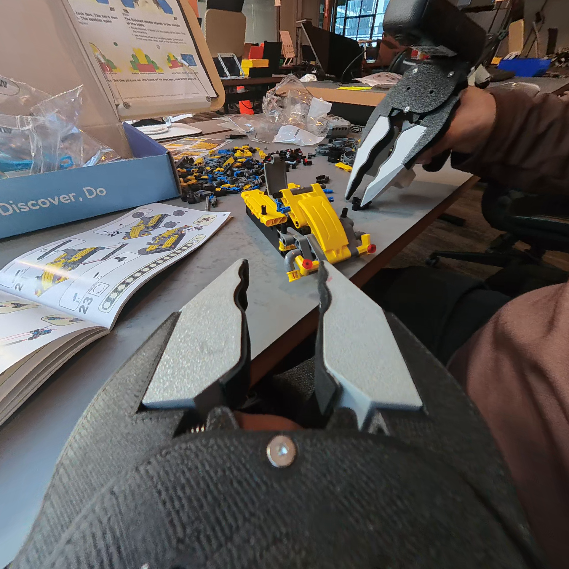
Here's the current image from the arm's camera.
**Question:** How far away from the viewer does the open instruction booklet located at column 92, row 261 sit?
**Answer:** In camera coordinates, the open instruction booklet located at column 92, row 261 has a depth of 20.7 centimetres.

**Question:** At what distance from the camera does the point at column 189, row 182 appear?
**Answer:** Looking through the camera, the point at column 189, row 182 is about 36.2 centimetres away.

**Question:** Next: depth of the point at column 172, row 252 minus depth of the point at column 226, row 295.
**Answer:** Along the optical axis, the point at column 172, row 252 lies beyond the point at column 226, row 295 by 12.8 centimetres.

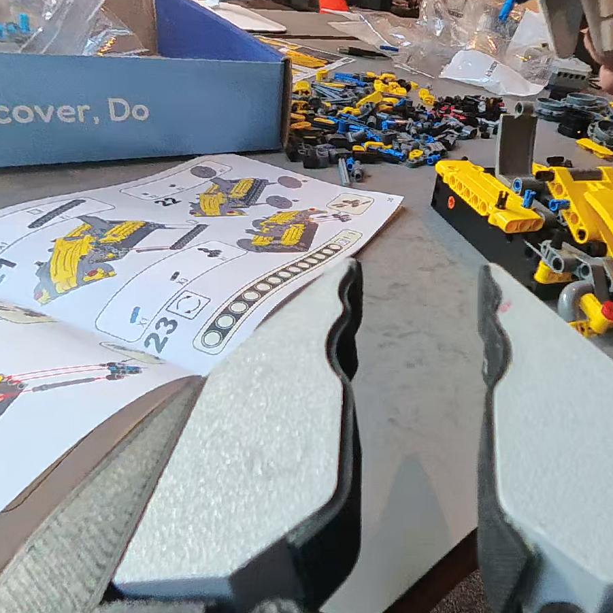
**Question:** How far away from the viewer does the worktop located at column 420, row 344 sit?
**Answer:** In camera coordinates, the worktop located at column 420, row 344 has a depth of 21.8 centimetres.

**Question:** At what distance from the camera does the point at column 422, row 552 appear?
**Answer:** Looking through the camera, the point at column 422, row 552 is about 14.4 centimetres away.

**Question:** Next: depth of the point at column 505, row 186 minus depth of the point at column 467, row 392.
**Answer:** Along the optical axis, the point at column 505, row 186 lies beyond the point at column 467, row 392 by 8.5 centimetres.

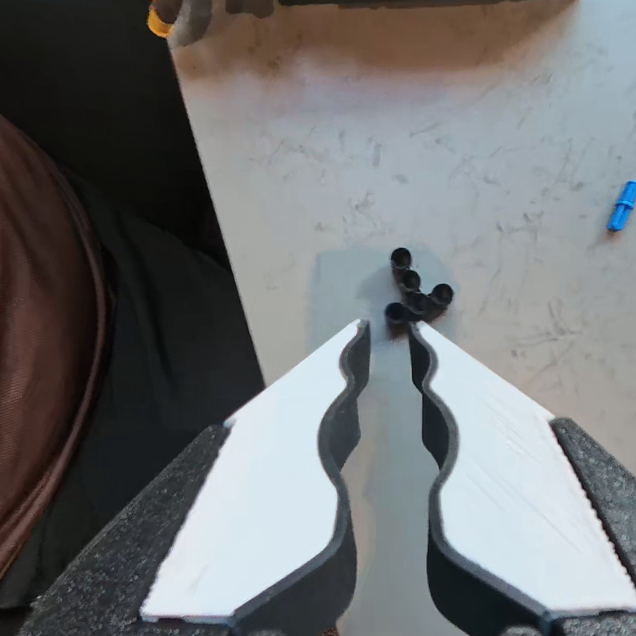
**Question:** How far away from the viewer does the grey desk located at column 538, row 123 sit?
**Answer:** In camera coordinates, the grey desk located at column 538, row 123 has a depth of 16.5 centimetres.

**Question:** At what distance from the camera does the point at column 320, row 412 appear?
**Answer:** Looking through the camera, the point at column 320, row 412 is about 9.8 centimetres away.

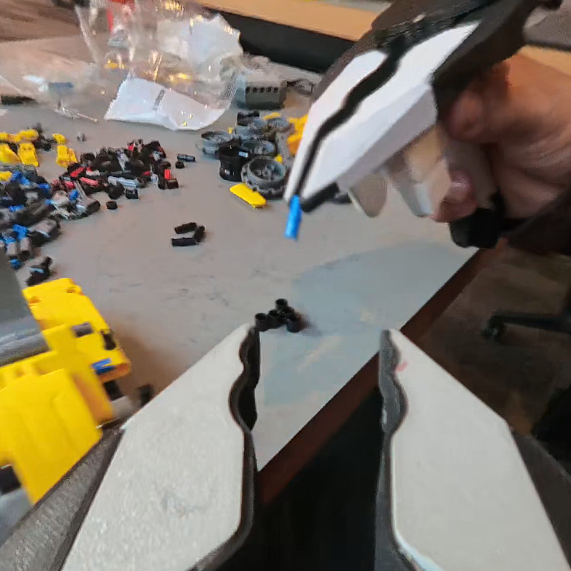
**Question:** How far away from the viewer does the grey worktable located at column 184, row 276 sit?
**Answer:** In camera coordinates, the grey worktable located at column 184, row 276 has a depth of 31.2 centimetres.

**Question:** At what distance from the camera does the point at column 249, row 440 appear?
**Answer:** Looking through the camera, the point at column 249, row 440 is about 9.1 centimetres away.

